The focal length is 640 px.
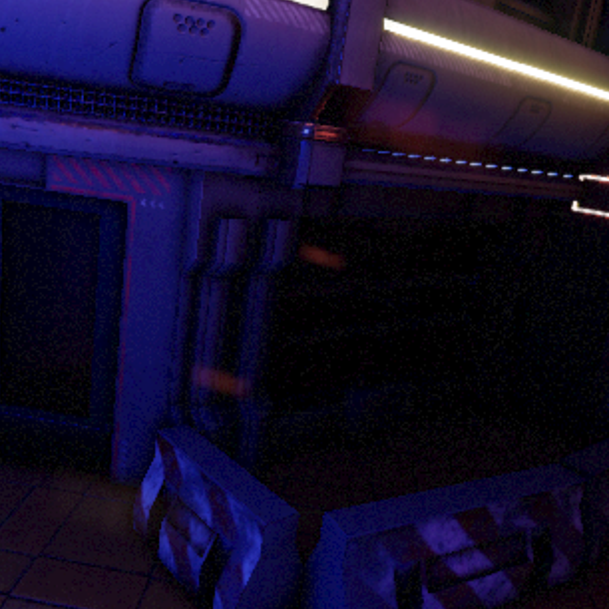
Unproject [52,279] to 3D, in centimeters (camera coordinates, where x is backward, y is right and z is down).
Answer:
(-557, -225, -22)

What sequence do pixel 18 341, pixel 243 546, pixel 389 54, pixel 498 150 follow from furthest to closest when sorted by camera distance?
pixel 498 150, pixel 18 341, pixel 389 54, pixel 243 546

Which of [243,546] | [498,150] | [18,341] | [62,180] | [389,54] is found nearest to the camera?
[243,546]

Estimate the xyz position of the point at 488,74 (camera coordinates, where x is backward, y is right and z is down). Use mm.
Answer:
(-5735, 1615, -2036)

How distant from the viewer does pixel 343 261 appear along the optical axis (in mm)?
7041

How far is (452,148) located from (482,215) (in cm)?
186

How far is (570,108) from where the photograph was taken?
22.3ft

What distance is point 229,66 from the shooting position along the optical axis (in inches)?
165

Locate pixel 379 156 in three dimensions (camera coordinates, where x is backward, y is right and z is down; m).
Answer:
(-5.69, 0.65, -1.32)

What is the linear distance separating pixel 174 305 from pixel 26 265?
140cm

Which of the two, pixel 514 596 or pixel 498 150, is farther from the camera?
pixel 498 150

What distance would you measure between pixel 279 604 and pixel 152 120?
3.52m

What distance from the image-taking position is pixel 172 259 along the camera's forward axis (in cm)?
532

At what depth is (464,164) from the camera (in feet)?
21.7

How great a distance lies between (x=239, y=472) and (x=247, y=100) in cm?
271

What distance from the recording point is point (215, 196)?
5111 mm

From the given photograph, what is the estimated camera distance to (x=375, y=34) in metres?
4.57

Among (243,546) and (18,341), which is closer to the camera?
(243,546)

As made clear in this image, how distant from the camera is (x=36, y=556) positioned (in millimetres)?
4777

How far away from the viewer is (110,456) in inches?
233

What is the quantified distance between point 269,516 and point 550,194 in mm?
5424

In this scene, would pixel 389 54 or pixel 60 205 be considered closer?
pixel 389 54

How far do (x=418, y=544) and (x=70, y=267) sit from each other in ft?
12.0
